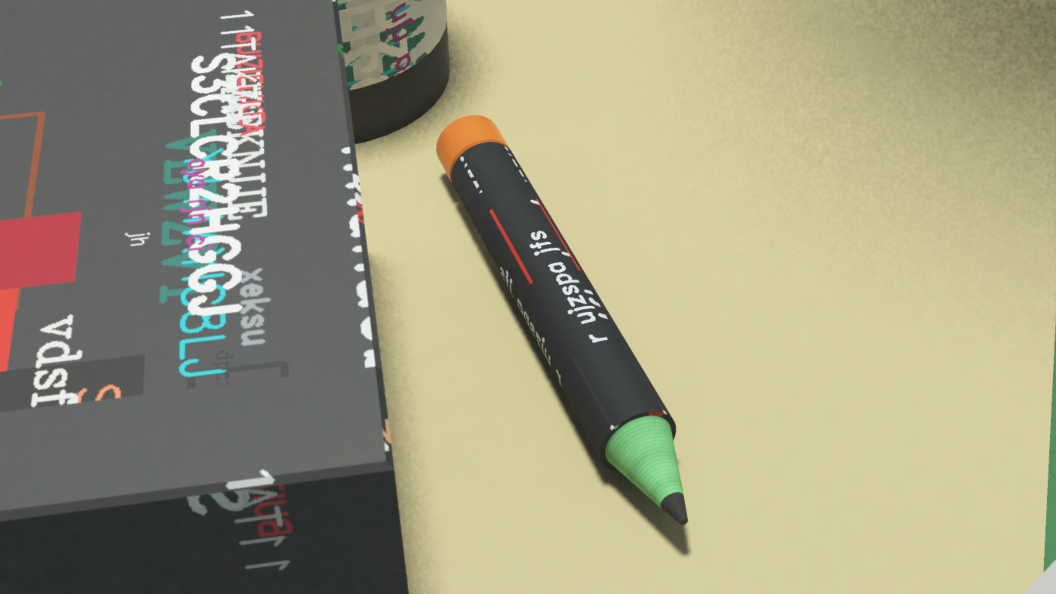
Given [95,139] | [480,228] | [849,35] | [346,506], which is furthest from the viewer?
[849,35]

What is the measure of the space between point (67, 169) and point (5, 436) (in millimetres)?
50

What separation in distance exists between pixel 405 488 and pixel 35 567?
0.338ft

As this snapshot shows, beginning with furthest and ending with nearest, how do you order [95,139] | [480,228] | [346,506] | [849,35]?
[849,35] → [480,228] → [95,139] → [346,506]

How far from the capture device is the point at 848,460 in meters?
0.268

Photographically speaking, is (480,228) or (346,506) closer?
(346,506)

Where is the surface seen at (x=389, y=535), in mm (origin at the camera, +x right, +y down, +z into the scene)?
(-16, 28, 174)

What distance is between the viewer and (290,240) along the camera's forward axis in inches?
7.67

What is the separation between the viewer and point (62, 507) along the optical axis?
163 mm

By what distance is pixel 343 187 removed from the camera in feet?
0.665

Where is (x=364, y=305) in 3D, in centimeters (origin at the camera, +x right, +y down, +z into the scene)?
(-2.0, 0.1, 18.5)

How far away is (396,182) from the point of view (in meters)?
0.330

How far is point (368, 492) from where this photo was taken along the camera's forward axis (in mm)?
168

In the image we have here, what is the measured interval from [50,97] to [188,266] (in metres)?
0.047

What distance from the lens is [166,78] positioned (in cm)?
22.3

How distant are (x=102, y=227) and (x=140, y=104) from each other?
2.8cm

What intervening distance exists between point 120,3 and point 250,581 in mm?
107

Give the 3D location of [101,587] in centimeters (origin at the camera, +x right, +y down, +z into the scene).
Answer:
(-4.9, 3.4, 17.2)

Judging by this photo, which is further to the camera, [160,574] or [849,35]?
[849,35]

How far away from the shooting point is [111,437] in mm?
170

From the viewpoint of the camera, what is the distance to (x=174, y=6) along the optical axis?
238 millimetres

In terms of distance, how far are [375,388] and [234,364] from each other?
0.018 meters

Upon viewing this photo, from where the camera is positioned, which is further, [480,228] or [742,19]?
[742,19]
